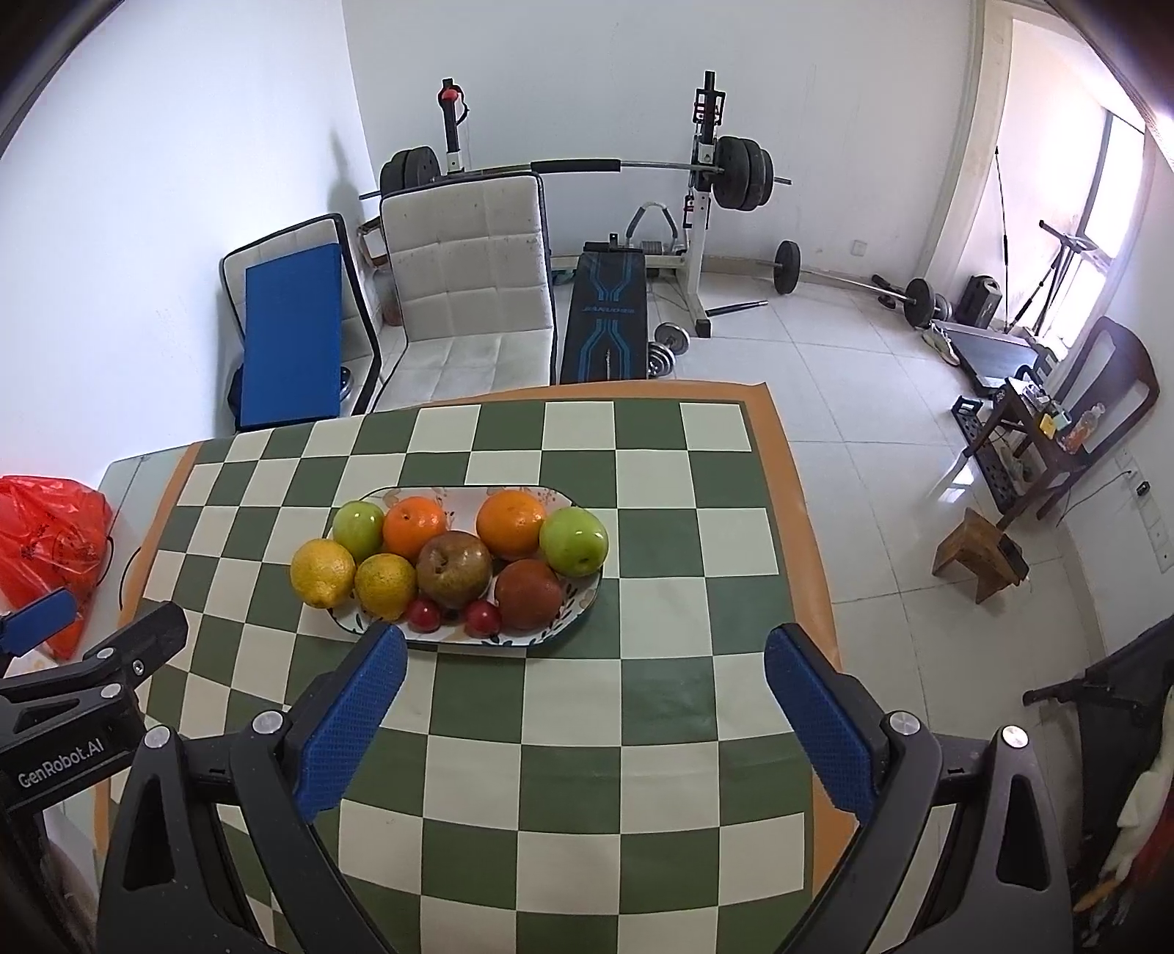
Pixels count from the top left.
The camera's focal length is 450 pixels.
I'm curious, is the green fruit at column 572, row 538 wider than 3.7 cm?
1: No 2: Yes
2: Yes
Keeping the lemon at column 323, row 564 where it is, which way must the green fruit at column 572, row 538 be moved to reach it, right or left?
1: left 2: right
1: left
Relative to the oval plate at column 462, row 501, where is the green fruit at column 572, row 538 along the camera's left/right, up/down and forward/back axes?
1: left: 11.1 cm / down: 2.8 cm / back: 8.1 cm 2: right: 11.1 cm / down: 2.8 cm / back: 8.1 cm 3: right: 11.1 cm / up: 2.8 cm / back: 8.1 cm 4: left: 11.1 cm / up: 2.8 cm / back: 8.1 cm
2: right: 11.1 cm / down: 2.8 cm / back: 8.1 cm
